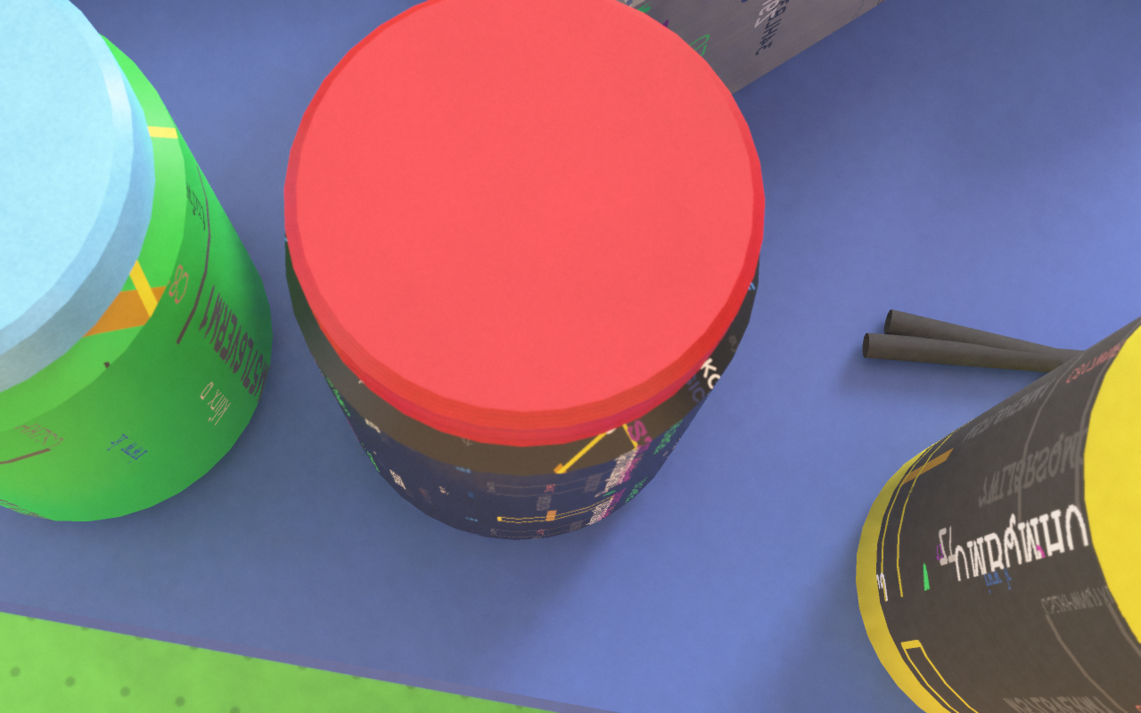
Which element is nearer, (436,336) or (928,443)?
(436,336)

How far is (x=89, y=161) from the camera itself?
6.65 inches

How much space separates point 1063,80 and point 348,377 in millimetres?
196

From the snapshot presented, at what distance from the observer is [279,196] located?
27.4cm

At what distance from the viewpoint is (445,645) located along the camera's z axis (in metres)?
0.250

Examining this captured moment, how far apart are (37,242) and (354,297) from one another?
0.139 ft

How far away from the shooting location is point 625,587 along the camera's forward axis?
25.5cm

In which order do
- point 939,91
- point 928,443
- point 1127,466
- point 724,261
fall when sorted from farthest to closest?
point 939,91 → point 928,443 → point 724,261 → point 1127,466

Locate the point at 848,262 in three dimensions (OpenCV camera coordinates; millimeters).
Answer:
(61, -21, 277)

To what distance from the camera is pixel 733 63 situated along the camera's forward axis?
268mm

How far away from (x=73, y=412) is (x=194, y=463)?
0.058m

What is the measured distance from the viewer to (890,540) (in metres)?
0.237

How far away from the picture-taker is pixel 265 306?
254 mm

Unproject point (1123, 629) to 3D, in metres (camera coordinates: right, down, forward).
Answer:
(0.068, 0.033, 0.154)

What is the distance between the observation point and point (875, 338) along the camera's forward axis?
26.7cm

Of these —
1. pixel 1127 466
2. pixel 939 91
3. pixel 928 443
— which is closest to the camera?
pixel 1127 466

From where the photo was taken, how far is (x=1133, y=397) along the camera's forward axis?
5.83 inches

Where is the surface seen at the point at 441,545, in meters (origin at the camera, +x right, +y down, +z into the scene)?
(-0.026, 0.039, 0.255)

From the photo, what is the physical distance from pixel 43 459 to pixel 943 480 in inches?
5.81

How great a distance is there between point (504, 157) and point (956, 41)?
16.3 cm

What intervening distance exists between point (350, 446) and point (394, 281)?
0.100m

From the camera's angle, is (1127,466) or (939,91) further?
(939,91)
